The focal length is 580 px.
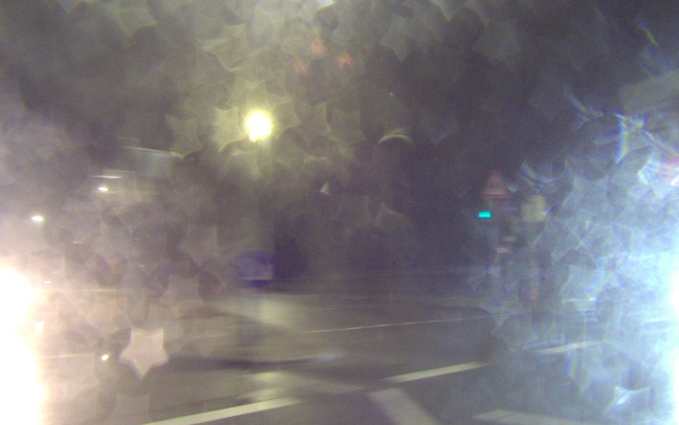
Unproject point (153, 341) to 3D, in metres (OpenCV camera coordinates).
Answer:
(-2.90, 1.94, 8.79)

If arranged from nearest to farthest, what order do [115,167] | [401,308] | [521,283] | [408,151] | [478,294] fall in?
1. [115,167]
2. [401,308]
3. [478,294]
4. [521,283]
5. [408,151]

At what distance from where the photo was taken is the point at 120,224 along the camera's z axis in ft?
238

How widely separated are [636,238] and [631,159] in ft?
74.4

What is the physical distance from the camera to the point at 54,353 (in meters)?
8.22

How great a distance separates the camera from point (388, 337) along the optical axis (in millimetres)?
9396

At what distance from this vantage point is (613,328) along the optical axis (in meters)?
10.3

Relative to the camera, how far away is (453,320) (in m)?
11.7

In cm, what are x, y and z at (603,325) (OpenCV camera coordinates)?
(496, 205, 1085)

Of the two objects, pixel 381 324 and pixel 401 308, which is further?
pixel 401 308

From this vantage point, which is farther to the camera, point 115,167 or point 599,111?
point 599,111

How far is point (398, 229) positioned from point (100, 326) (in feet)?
83.4

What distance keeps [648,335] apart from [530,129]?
102 ft

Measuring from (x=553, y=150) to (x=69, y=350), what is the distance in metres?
32.6

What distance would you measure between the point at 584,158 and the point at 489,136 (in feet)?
18.2

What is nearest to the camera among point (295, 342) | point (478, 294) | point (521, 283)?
point (295, 342)

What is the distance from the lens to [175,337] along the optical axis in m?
9.77

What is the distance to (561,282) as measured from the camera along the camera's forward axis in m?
25.9

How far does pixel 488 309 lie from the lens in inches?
590

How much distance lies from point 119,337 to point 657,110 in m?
14.2

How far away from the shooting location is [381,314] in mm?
12990

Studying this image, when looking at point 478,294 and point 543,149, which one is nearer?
point 478,294

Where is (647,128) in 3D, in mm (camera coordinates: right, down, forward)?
(7749, -2007, 14869)
